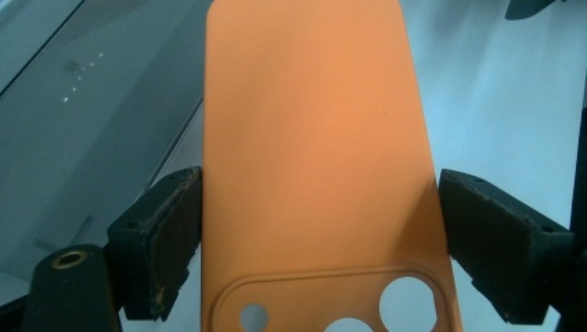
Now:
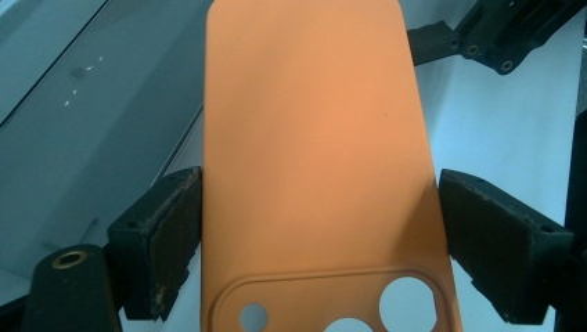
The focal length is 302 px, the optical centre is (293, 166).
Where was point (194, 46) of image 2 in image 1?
[192, 41]
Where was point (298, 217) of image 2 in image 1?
[294, 217]
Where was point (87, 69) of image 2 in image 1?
[83, 64]
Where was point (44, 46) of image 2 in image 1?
[39, 40]
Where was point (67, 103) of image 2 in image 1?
[65, 99]
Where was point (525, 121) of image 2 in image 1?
[529, 119]
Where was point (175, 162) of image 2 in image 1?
[171, 159]
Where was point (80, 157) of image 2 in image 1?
[75, 153]
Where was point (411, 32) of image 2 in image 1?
moved
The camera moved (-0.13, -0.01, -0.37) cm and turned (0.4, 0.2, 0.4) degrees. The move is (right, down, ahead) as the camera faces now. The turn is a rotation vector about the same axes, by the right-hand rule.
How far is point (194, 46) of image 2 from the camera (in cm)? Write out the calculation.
In image 1: (192, 41)
Lens distortion: small
Corrected for the turn = (192, 41) rotated by (-0.4, -0.2, -0.4) degrees = (190, 44)
Disparity in x = 190 − 194 = -4 px, too small to triangulate
Depth by eye ≈ 20.0 cm
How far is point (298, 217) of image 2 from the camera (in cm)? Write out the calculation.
In image 1: (294, 217)
Lens distortion: small
Corrected for the turn = (294, 217) rotated by (-0.4, -0.2, -0.4) degrees = (293, 219)
Disparity in x = 293 − 298 = -5 px, too small to triangulate
Depth by eye ≈ 8.2 cm
